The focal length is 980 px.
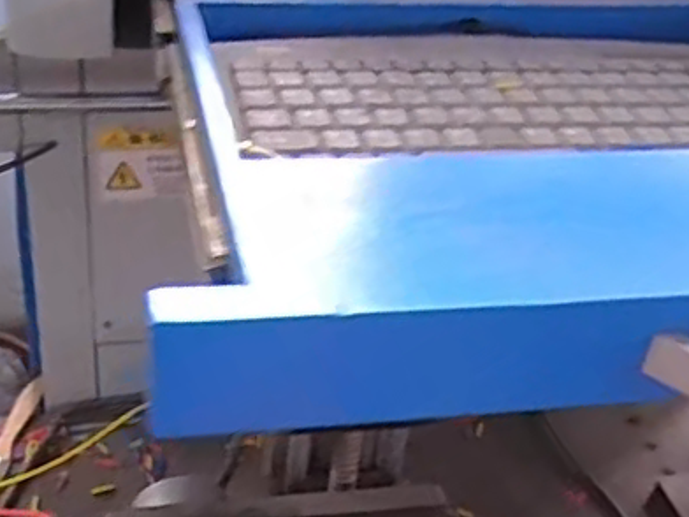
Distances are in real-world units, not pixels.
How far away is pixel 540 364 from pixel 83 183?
1.324 ft

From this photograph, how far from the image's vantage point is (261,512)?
545mm

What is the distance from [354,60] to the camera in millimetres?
504

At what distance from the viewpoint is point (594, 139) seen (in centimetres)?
47.1

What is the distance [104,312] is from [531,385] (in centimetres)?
43.5

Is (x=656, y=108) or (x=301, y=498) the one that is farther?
(x=301, y=498)

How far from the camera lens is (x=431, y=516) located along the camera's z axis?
0.59 m

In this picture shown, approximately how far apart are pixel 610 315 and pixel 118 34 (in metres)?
0.34

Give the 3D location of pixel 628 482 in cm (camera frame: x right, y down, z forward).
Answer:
(21.2, 16.8, 75.7)

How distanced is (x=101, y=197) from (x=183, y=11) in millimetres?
210

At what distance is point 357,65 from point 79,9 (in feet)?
0.54

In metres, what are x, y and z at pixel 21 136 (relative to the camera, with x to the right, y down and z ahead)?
(-0.208, -0.079, 0.619)

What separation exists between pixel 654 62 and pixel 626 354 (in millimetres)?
251

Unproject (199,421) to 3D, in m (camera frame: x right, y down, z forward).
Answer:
(-0.047, 0.053, 0.319)

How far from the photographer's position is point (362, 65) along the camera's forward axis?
50.0 centimetres

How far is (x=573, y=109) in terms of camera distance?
49.1cm

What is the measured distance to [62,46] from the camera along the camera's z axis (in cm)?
54.8

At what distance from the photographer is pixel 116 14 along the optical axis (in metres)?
0.54

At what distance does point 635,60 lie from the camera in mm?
538
